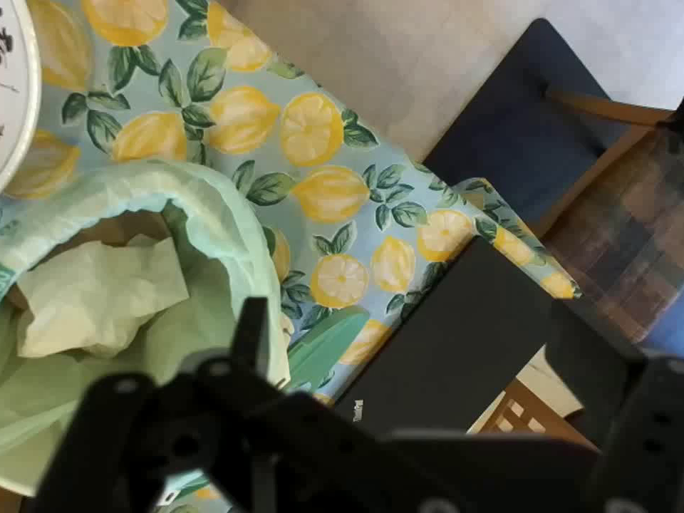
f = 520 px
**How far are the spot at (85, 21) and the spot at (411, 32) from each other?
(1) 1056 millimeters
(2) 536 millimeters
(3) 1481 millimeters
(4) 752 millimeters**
(1) 1056 millimeters

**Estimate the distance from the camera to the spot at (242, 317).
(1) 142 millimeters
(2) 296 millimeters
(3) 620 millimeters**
(1) 142 millimeters

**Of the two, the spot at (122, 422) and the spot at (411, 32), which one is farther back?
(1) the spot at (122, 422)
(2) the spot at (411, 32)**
(2) the spot at (411, 32)

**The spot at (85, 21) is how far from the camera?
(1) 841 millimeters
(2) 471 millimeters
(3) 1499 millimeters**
(2) 471 millimeters

